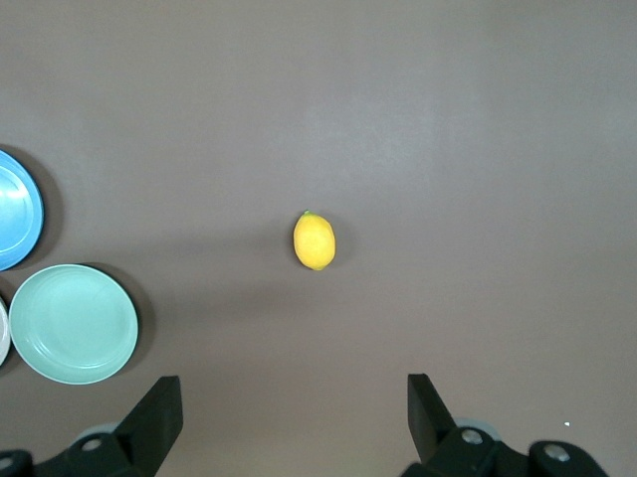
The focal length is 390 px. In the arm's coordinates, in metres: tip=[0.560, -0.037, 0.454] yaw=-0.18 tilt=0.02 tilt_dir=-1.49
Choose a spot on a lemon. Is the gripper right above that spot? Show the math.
Lemon: at (315, 240)
Going straight down, the gripper lands at: (309, 245)
Gap right in the image ≈ 0.008 m
Gap up in the image ≈ 0.007 m
Image right, in the arm's axes = (cos(yaw), sin(yaw)) = (cos(-0.18), sin(-0.18)) = (0.984, -0.179)
Image up, in the arm's axes = (-sin(yaw), cos(yaw)) = (0.179, 0.984)
Move = gap right × image right + gap up × image up = 0.008 × (0.984, -0.179) + 0.007 × (0.179, 0.984) = (0.009, 0.005) m
New position = tip + move = (0.560, -0.037) + (0.009, 0.005) = (0.569, -0.032) m
Length of the move = √(0.009² + 0.005²) = 0.010 m
Lined up (within 0.02 m)? 0.010 < 0.02, so yes
